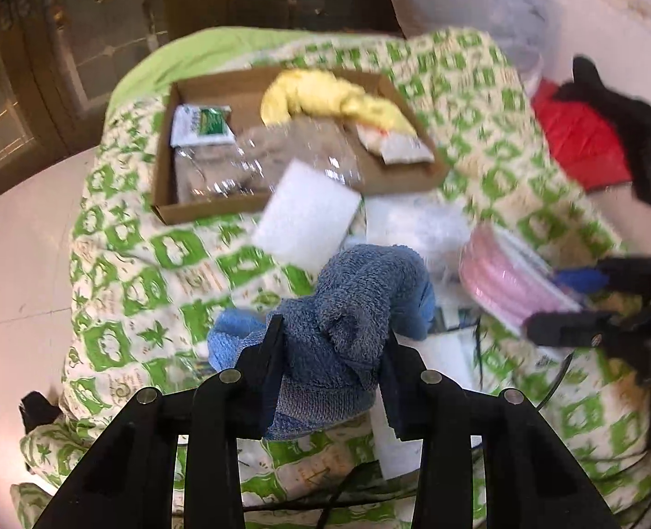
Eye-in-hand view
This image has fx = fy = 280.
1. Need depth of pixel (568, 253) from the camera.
18.8 centimetres
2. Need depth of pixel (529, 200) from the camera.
23.3 centimetres
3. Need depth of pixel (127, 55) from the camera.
63.9 centimetres
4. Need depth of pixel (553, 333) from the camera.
10.1 centimetres
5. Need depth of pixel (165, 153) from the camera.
22.9 centimetres
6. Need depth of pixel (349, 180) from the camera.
26.1 centimetres
